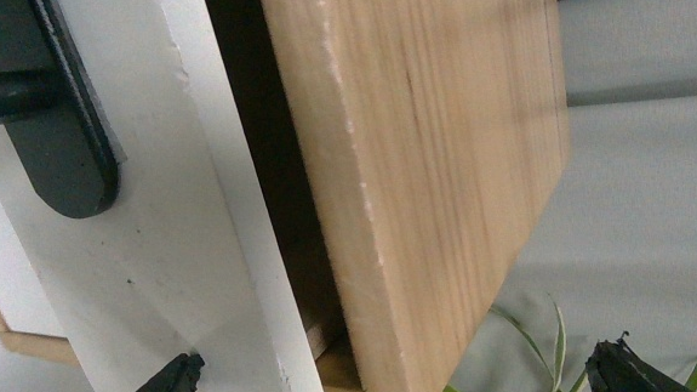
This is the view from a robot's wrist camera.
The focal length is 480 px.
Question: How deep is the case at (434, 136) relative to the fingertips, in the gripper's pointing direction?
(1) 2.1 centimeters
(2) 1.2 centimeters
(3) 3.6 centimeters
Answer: 3

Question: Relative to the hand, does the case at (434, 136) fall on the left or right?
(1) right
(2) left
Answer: 1

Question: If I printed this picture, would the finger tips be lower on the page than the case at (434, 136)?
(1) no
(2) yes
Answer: 2

